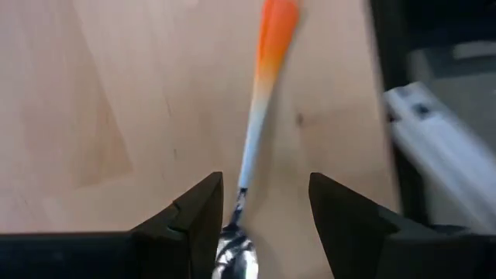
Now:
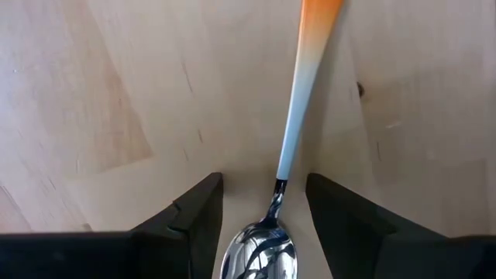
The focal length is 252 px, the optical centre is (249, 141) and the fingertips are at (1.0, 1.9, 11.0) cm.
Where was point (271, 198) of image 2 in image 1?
[234, 205]
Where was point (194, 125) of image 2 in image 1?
[170, 146]
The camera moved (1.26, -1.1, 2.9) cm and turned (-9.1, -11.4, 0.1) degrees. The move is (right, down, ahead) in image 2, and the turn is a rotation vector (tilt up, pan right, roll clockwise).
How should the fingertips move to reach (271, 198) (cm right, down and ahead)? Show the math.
Match in image 1: (234, 205)
Lens distortion: small
Corrected for the turn = (234, 205) rotated by (9.1, 11.4, -0.1) degrees = (284, 164)
Shift in y = 164 - 198 = -34 px
Pixels from centre = 164 - 141 = 23 px
Depth = (focal length * move down - pixels from centre * move ahead) / shift = (252 * (-1.1) - 23 * 2.9) / (-34) = (-277.2 - 66.7) / (-34) = -343.9 / (-34) = 10.1 cm
Right of the camera = (x - centre x) * depth / focal length = (271 - 249) * 10.1 / 252 = 0.9 cm
Down from the camera = (y - centre y) * depth / focal length = (198 - 141) * 10.1 / 252 = 2.3 cm
From the fingertips = (right, down, depth) - fingertips = (0.9, 2.3, 10.1) - (1.0, 1.9, 11.0) = (-0.1, 0.4, -0.9) cm
Is that point where the fingertips would close? yes
